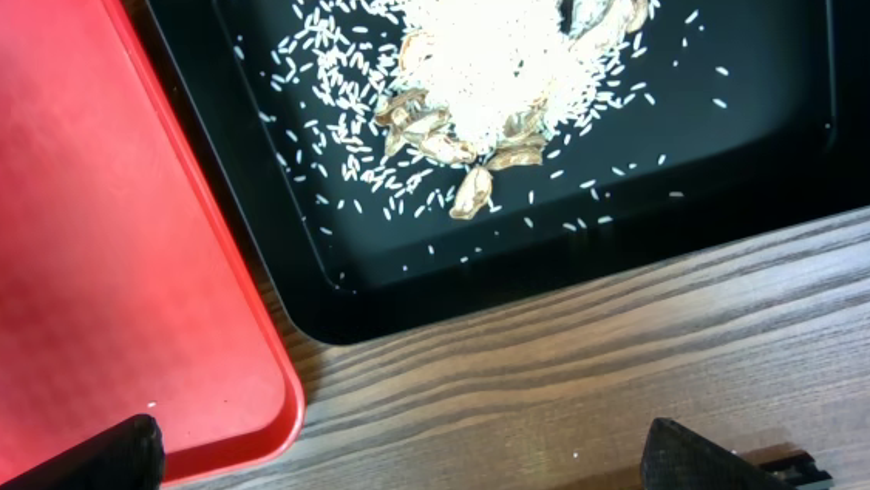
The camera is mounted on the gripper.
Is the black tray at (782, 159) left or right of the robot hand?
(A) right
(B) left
(A)

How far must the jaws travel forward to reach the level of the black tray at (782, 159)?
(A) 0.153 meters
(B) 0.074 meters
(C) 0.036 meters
(A)

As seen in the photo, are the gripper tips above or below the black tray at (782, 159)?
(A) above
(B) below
(B)

